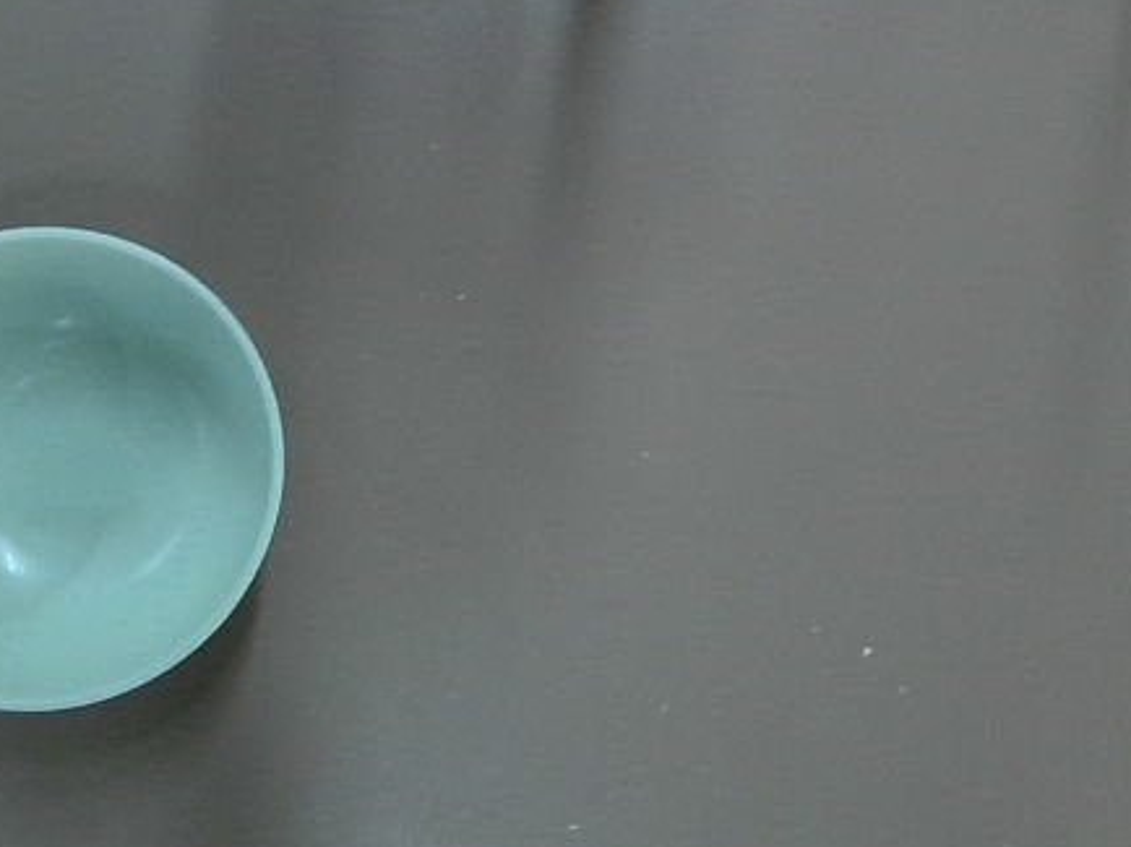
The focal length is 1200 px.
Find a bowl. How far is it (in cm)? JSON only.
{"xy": [40, 459], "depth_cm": 38.6}
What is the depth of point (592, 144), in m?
0.42
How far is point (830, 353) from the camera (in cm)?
42.0
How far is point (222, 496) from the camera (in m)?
0.37
